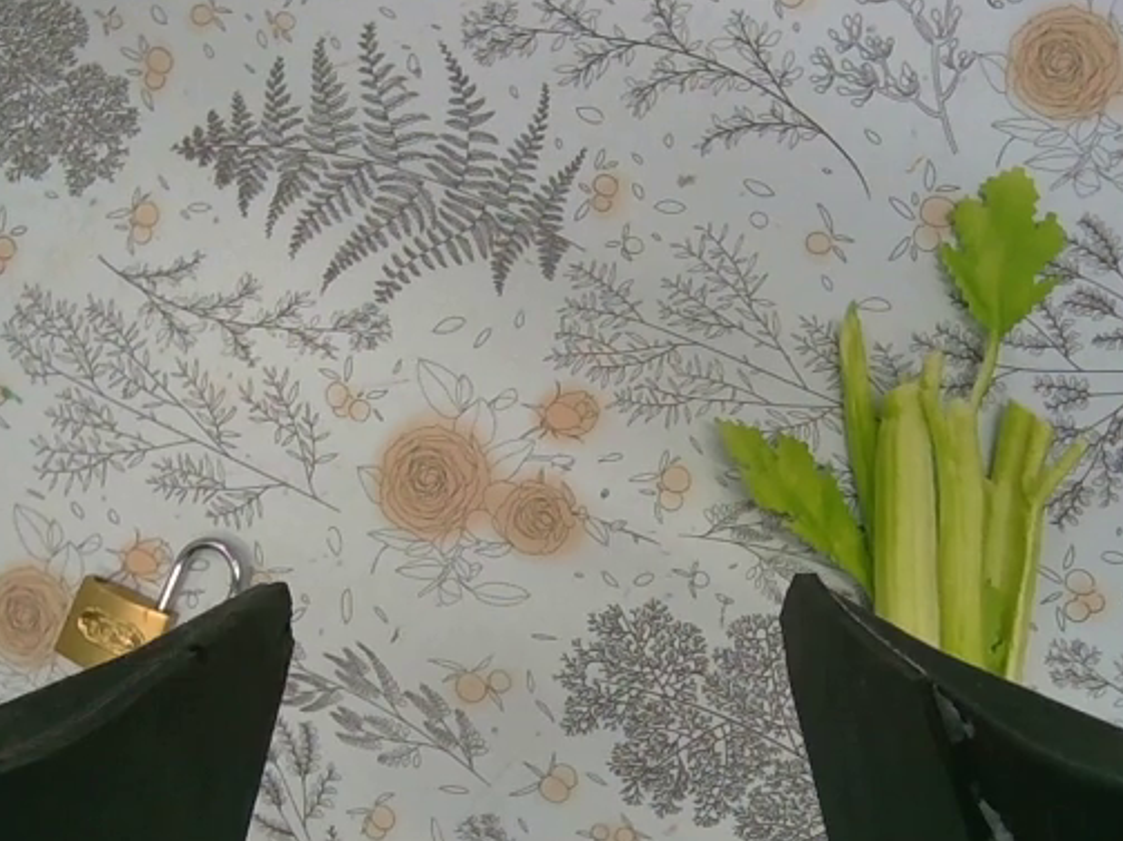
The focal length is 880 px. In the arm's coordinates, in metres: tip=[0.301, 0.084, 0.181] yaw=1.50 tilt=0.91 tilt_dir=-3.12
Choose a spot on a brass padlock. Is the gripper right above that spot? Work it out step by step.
Brass padlock: at (110, 621)
Going straight down, the gripper lands at: (595, 557)
Gap right in the picture: about -0.182 m
Gap up in the picture: about -0.026 m
Picture right, in the arm's axes = (cos(yaw), sin(yaw)) = (cos(1.50), sin(1.50)) = (0.071, 0.997)
Picture up, in the arm's axes = (-sin(yaw), cos(yaw)) = (-0.997, 0.071)
Move = gap right * picture right + gap up * picture up = -0.182 * (0.071, 0.997) + (-0.026) * (-0.997, 0.071) = (0.013, -0.183) m
Target = tip + move = (0.301, 0.084) + (0.013, -0.183) = (0.314, -0.099) m
Distance to move = sqrt(0.013^2 + (-0.183)^2) = 0.183 m
Lined up (within 0.02 m)? 0.183 >= 0.02, so no
